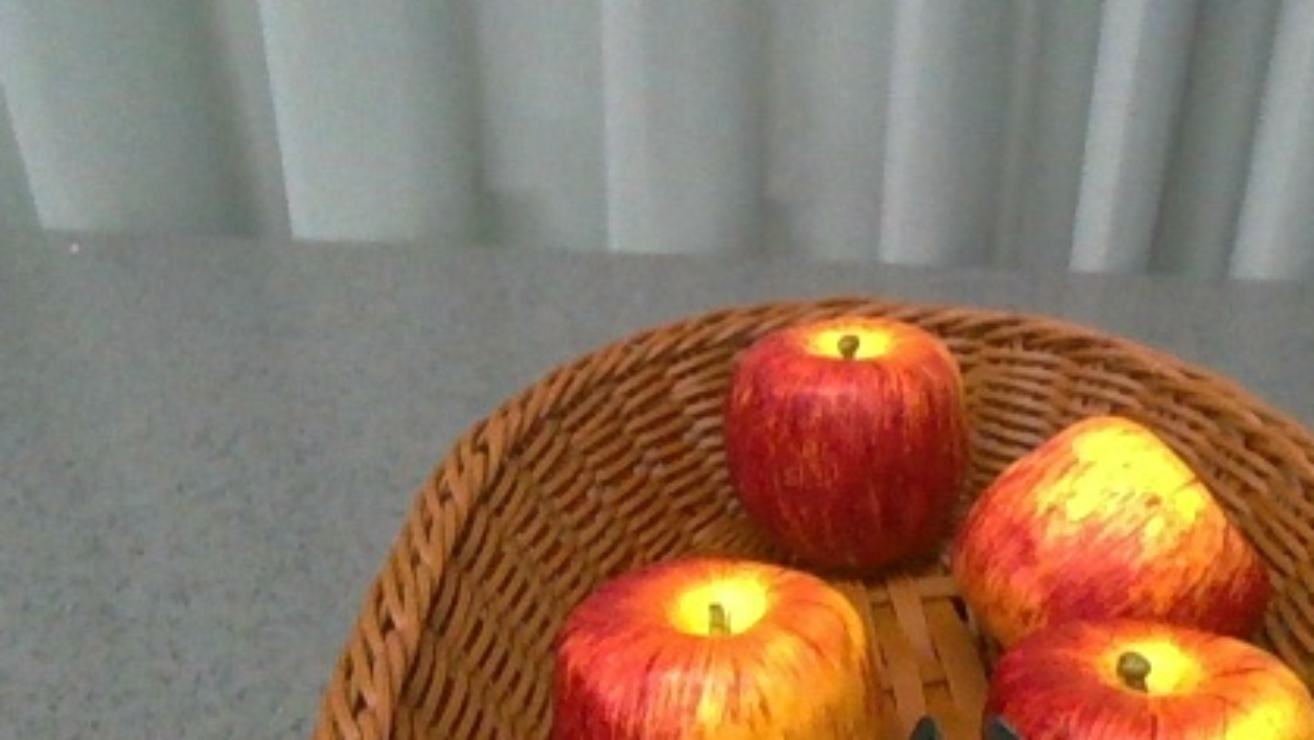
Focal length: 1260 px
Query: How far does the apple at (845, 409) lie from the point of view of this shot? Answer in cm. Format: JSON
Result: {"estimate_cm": 33.3}
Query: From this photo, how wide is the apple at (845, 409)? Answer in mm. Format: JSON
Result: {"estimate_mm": 68}
